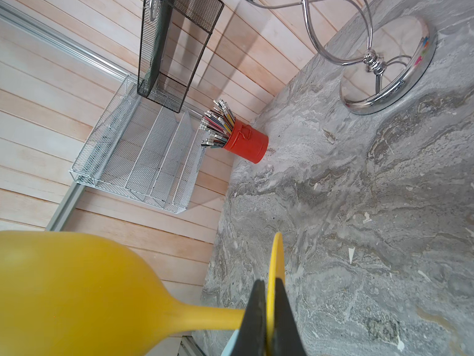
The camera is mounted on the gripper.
As the crow flies, the rack at [140, 156] to the red pencil cup at [247, 143] is 33.5 centimeters.
Side to side, the width of the red pencil cup is about 11.0 centimeters.
